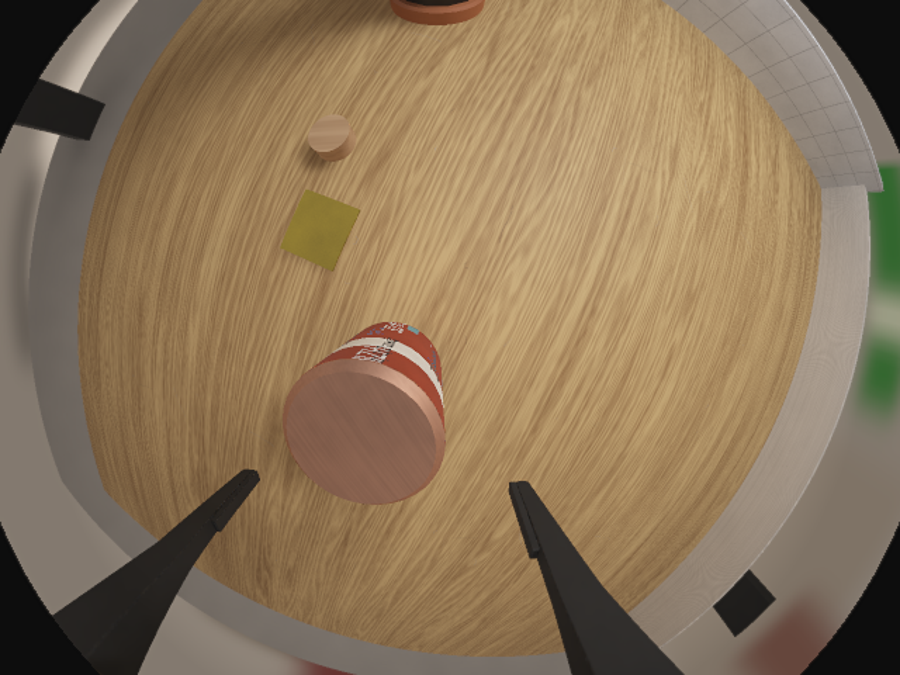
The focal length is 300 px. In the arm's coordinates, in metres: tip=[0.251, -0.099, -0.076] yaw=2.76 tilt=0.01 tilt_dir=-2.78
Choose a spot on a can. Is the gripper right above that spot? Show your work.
Can: pixel (370, 416)
Spot straight below the gripper: (382, 456)
Gap right in the image ≈ -0.003 m
Gap up in the image ≈ 0.019 m
Image right, in the arm's axes = (cos(yaw), sin(yaw)) = (cos(2.76), sin(2.76)) = (-0.928, 0.372)
Image up, in the arm's axes = (-sin(yaw), cos(yaw)) = (-0.372, -0.928)
Move = gap right · image right + gap up · image up = -0.003 · (-0.928, 0.372) + 0.019 · (-0.372, -0.928) = (-0.004, -0.019) m
New position = tip + move = (0.251, -0.099) + (-0.004, -0.019) = (0.247, -0.118) m
Length of the move = √((-0.004)² + (-0.019)²) = 0.019 m
Lined up (within 0.02 m)? 0.019 < 0.02, so yes
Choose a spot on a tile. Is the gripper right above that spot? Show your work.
Tile: pixel (319, 229)
Spot straight below the gripper: (382, 456)
Gap right in the image ≈ -0.063 m
Gap up in the image ≈ 0.112 m
Image right, in the arm's axes = (cos(yaw), sin(yaw)) = (cos(2.76), sin(2.76)) = (-0.928, 0.372)
Image up, in the arm's axes = (-sin(yaw), cos(yaw)) = (-0.372, -0.928)
Move = gap right · image right + gap up · image up = -0.063 · (-0.928, 0.372) + 0.112 · (-0.372, -0.928) = (0.017, -0.127) m
New position = tip + move = (0.251, -0.099) + (0.017, -0.127) = (0.268, -0.226) m
Length of the move = √(0.017² + (-0.127)²) = 0.128 m
Lined up (within 0.02 m)? 0.128 ≥ 0.02, so no
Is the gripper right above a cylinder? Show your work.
Cylinder: pixel (332, 138)
Spot straight below the gripper: (382, 456)
Gap right in the image ≈ -0.051 m
Gap up in the image ≈ 0.177 m
Image right, in the arm's axes = (cos(yaw), sin(yaw)) = (cos(2.76), sin(2.76)) = (-0.928, 0.372)
Image up, in the arm's axes = (-sin(yaw), cos(yaw)) = (-0.372, -0.928)
Move = gap right · image right + gap up · image up = -0.051 · (-0.928, 0.372) + 0.177 · (-0.372, -0.928) = (-0.019, -0.183) m
New position = tip + move = (0.251, -0.099) + (-0.019, -0.183) = (0.232, -0.282) m
Length of the move = √((-0.019)² + (-0.183)²) = 0.184 m
Lined up (within 0.02 m)? 0.184 ≥ 0.02, so no
